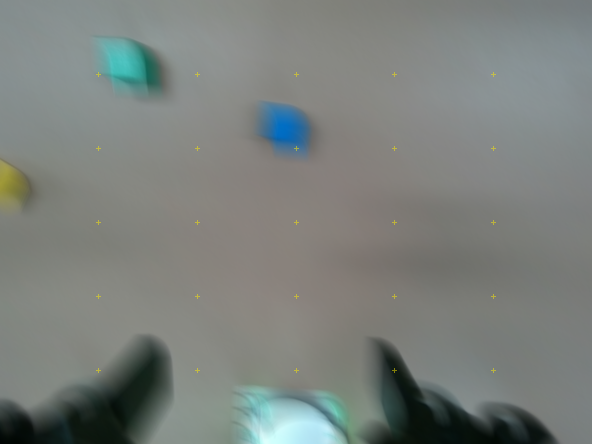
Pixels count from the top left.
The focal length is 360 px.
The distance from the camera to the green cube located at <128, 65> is forty-eight centimetres.
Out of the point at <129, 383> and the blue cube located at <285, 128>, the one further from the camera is the blue cube located at <285, 128>.
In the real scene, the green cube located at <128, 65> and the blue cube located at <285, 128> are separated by twenty-three centimetres, point to point.
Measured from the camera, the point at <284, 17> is fifty-one centimetres away.
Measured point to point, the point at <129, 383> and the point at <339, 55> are fifty-two centimetres apart.
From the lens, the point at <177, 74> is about fifty-three centimetres away.
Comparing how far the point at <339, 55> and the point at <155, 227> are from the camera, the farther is the point at <155, 227>.
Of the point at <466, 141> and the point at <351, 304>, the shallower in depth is the point at <466, 141>.
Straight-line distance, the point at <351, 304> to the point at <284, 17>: forty-eight centimetres.
